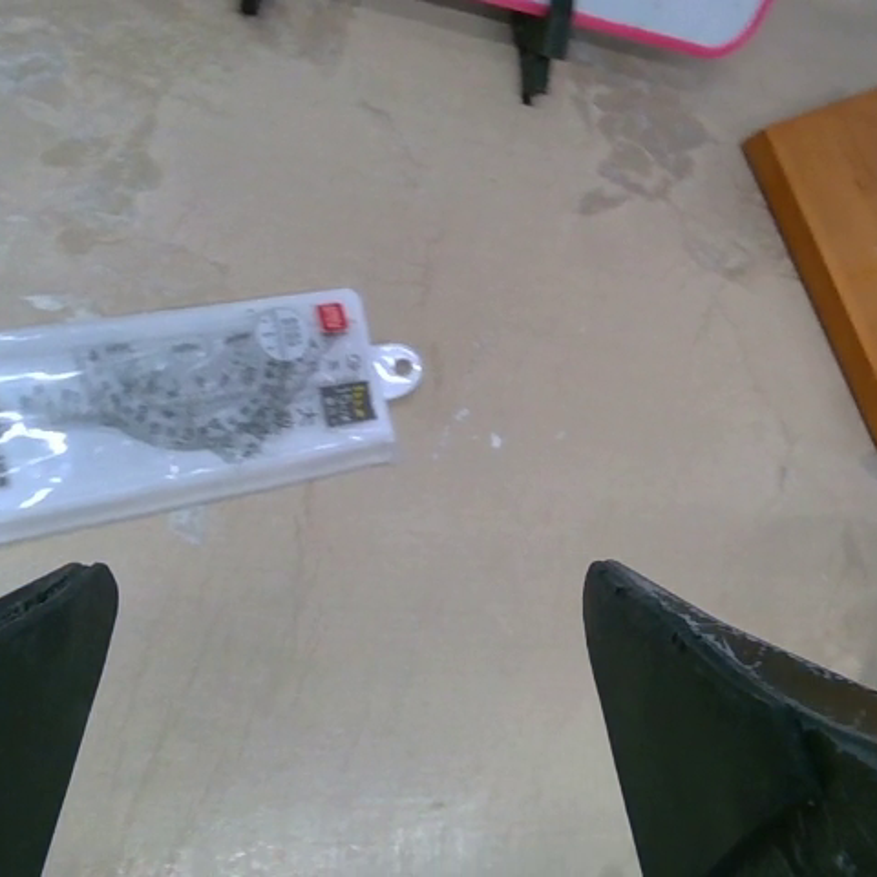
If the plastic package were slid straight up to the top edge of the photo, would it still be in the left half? yes
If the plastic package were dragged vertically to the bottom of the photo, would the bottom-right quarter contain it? no
